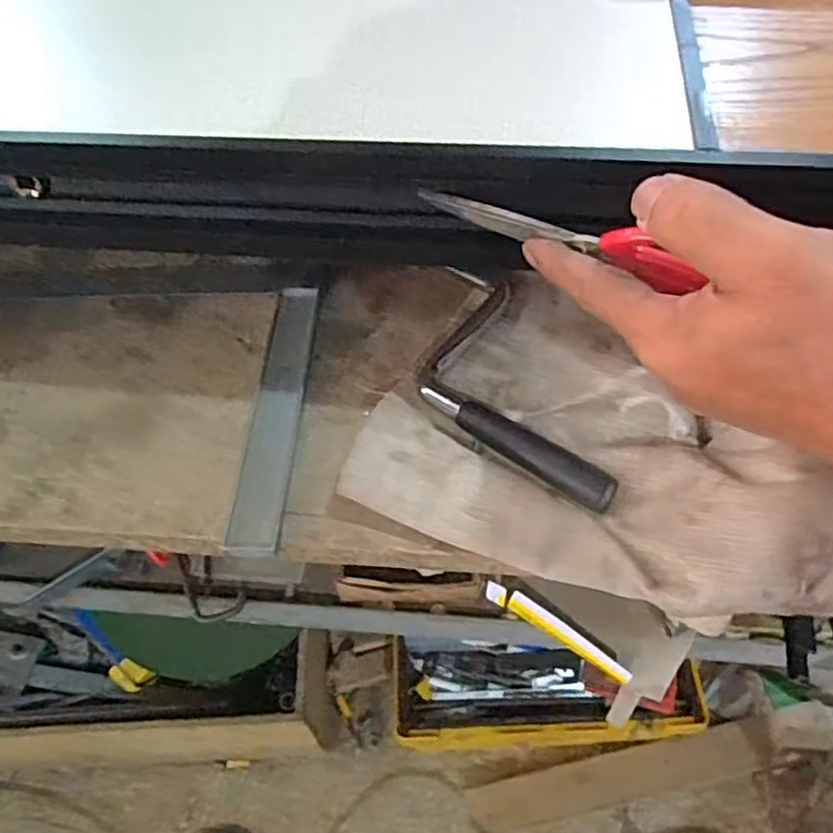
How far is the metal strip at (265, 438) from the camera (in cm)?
39.3
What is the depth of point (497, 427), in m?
0.37
